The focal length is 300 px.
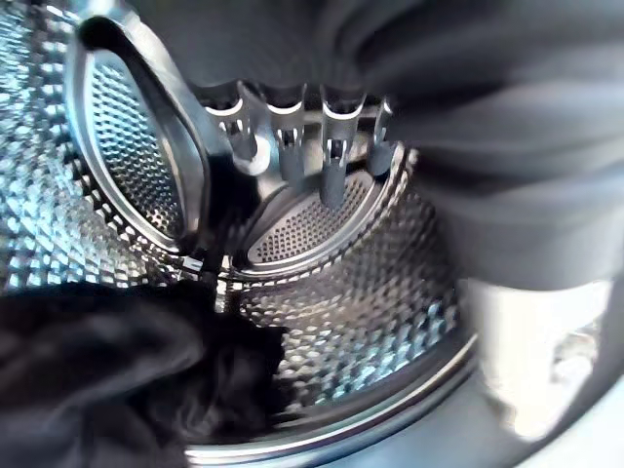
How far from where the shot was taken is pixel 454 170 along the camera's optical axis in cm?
6.1

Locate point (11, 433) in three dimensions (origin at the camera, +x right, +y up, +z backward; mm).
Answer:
(-69, -41, -67)

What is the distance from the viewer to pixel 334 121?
0.10 meters

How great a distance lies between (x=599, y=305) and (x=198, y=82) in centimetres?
10.7

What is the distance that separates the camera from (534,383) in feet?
0.31

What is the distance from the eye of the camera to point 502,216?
6.4 cm

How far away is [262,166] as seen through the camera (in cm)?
14.2

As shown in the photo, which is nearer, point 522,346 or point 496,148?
point 496,148

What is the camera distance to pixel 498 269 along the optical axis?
0.07m

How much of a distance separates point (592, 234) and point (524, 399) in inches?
2.54

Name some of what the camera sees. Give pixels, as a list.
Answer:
- perforated stainless-steel drum (370,293)

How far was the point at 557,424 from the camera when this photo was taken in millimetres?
148

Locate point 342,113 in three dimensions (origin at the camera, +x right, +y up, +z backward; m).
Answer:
(0.008, 0.045, -0.099)

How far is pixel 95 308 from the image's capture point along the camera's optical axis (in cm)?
9.5

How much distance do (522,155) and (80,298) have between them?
12.1 centimetres

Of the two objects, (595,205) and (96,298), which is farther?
(96,298)

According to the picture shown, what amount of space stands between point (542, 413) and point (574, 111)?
92 millimetres

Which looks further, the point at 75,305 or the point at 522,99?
the point at 75,305
